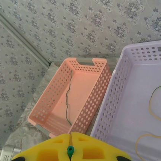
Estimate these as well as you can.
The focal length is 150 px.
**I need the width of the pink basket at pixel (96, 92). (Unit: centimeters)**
About 29.6 centimeters across.

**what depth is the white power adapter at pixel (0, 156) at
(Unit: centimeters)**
Roughly 18.2 centimeters from the viewpoint.

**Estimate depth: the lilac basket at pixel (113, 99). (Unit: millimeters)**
That's 418 millimeters.

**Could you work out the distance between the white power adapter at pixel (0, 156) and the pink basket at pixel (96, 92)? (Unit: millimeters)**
It's about 334 millimeters.

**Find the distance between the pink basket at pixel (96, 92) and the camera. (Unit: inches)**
18.1 inches, roughly.

